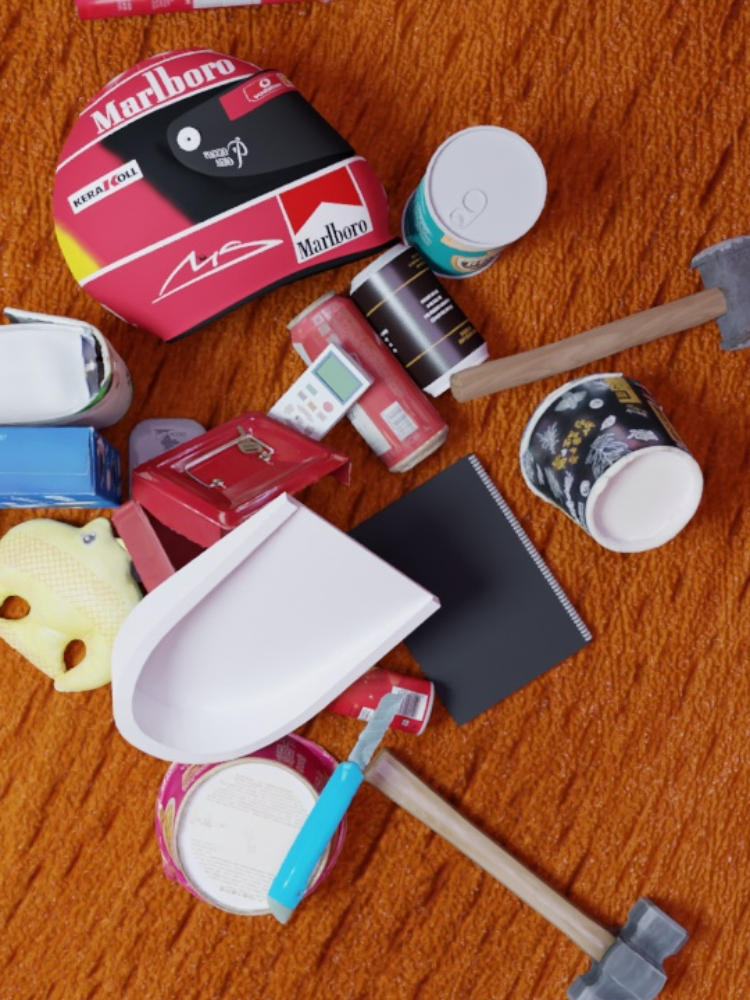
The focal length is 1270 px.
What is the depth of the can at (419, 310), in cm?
114.8
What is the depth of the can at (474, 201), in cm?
111.2
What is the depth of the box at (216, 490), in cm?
110.5
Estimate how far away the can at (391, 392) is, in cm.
115.0
